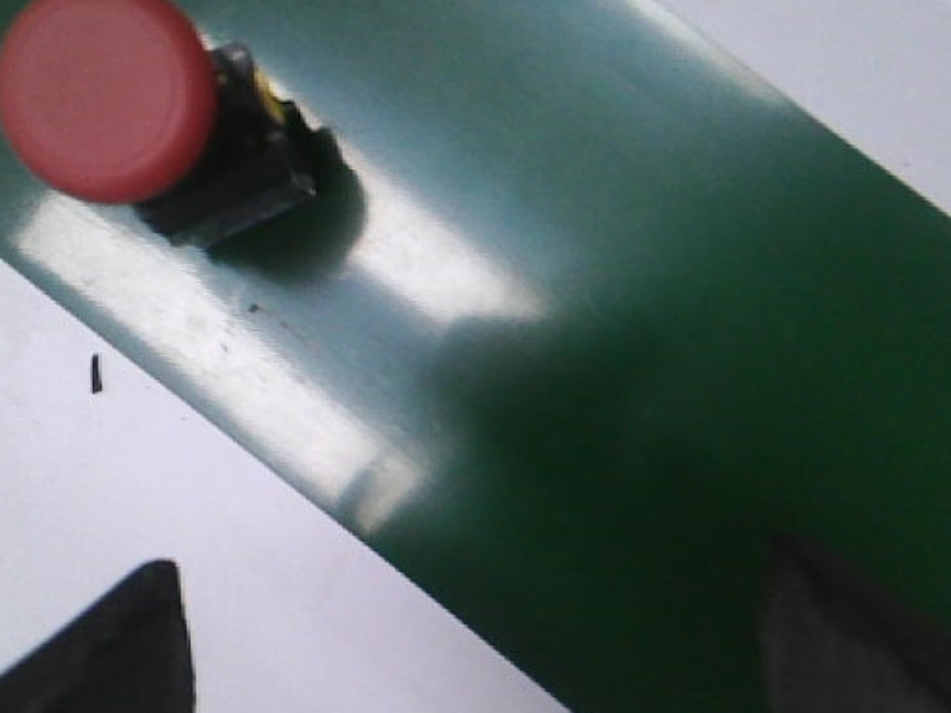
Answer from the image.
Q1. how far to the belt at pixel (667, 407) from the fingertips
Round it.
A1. 12 centimetres.

